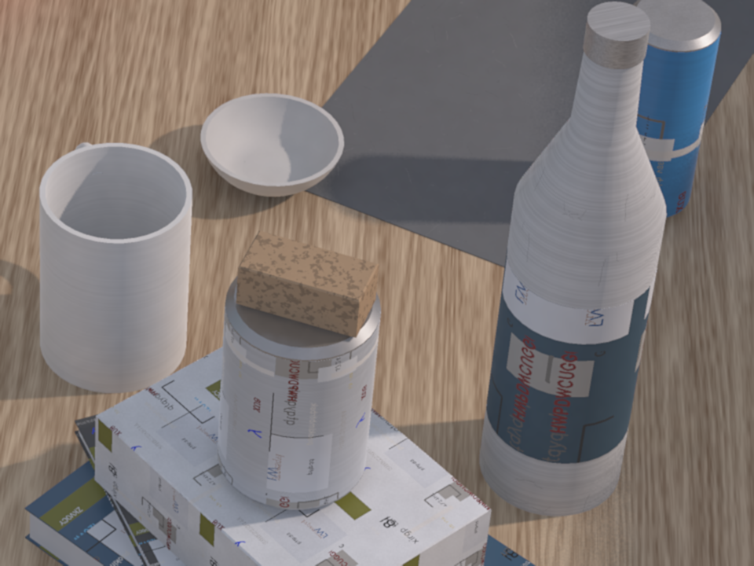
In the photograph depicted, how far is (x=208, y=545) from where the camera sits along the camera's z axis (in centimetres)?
152.4

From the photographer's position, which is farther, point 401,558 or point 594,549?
point 594,549

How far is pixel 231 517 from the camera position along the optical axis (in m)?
1.514

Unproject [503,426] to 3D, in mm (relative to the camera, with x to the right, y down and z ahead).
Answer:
(66, 75, 1616)

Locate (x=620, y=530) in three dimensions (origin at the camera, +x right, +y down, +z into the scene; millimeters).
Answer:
(128, 130, 1636)

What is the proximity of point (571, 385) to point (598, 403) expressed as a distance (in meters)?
0.021

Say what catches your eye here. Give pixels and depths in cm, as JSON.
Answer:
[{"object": "bowl", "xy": [272, 143], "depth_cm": 183.9}, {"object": "bottle", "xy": [576, 289], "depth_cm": 153.0}]

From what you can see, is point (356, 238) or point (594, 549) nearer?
point (594, 549)

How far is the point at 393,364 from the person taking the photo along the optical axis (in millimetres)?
1716

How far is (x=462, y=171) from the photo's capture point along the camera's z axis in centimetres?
183.9

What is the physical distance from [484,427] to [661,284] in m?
0.188

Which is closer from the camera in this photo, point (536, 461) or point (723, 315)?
point (536, 461)

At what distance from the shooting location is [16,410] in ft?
5.475

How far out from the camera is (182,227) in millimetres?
1633

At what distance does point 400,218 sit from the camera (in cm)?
180.4

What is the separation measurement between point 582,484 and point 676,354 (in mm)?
142

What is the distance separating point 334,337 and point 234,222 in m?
0.351

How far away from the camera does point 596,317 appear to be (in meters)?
1.543
